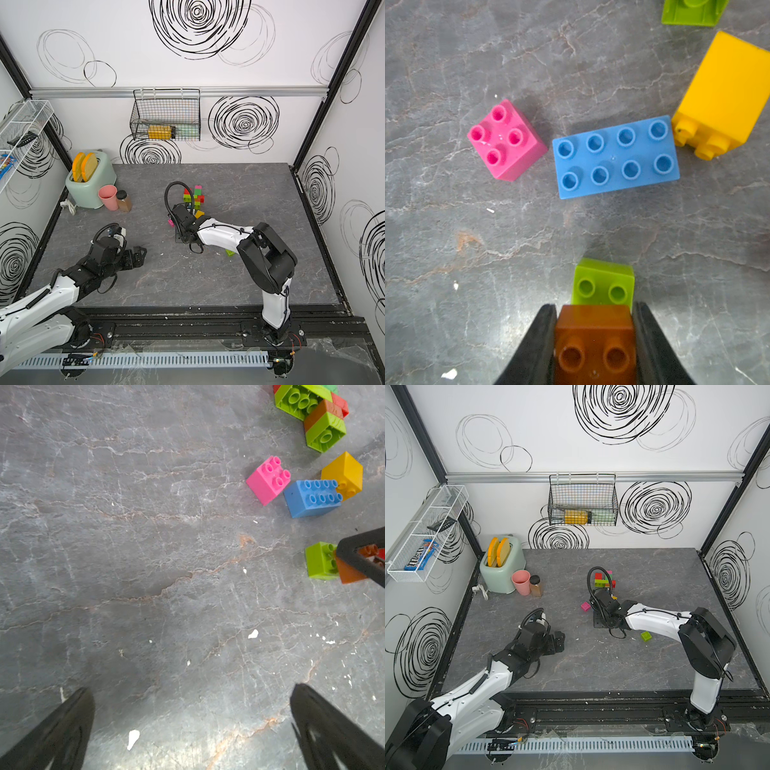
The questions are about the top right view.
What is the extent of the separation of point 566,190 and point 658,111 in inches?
2.83

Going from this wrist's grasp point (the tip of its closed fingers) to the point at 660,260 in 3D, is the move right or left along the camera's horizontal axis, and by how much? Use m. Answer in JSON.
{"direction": "right", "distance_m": 0.041}

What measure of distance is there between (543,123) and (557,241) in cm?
7.2

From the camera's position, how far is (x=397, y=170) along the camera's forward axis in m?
0.165

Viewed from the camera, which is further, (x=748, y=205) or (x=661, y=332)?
(x=748, y=205)

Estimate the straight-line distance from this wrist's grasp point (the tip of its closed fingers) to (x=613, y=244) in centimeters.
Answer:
4.3

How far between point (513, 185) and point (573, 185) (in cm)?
4.9

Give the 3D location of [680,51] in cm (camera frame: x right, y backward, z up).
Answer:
(6.3, -12.5, 8.0)

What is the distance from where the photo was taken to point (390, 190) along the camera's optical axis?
0.541 ft

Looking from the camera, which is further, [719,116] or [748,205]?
[748,205]

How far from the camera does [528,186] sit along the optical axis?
0.470ft

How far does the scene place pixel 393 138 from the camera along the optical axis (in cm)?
16.6

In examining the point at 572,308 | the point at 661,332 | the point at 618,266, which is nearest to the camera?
the point at 661,332

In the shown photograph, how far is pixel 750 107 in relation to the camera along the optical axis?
0.089 m

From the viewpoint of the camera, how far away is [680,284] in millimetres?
121

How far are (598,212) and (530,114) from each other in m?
0.075

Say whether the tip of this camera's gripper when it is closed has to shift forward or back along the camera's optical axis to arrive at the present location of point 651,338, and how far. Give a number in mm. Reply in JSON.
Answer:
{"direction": "back", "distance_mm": 25}

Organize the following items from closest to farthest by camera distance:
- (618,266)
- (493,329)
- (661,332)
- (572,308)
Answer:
(661,332) → (572,308) → (618,266) → (493,329)

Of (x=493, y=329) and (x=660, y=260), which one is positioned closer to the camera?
(x=660, y=260)

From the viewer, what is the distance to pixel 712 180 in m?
0.119

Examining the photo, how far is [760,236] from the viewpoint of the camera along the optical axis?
0.370 ft

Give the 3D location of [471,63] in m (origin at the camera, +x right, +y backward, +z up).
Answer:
(-0.073, -0.155, 0.083)

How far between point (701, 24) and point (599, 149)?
94mm

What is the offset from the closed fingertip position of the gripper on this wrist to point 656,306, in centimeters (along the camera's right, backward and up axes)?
(3.9, -2.8, -1.2)

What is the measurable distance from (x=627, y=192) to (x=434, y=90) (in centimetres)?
15.1

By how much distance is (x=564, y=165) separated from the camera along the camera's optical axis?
0.119m

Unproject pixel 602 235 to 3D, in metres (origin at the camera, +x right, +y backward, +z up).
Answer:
(0.016, -0.132, -0.025)
